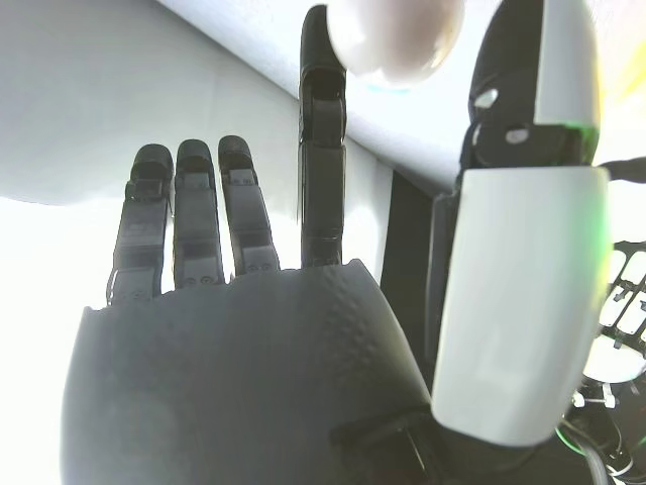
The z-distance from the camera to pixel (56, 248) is 19.4 cm.
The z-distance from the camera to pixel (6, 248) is 17.5 cm.
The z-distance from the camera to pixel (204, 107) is 26.1 cm.
